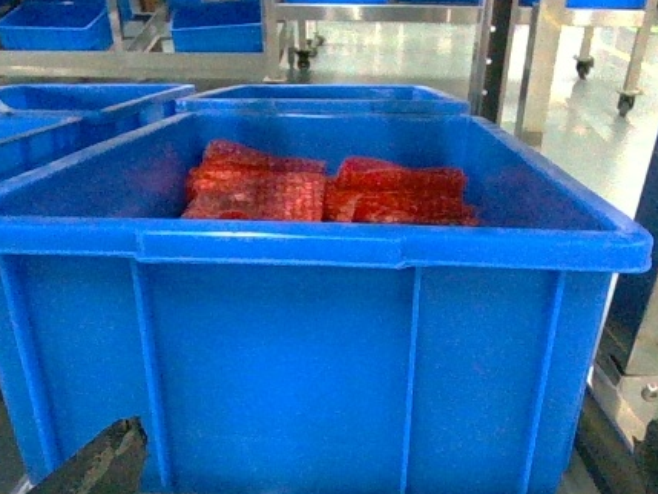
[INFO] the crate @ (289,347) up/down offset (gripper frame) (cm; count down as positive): 10
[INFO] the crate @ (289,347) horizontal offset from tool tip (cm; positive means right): -3
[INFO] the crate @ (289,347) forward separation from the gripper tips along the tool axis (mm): 174
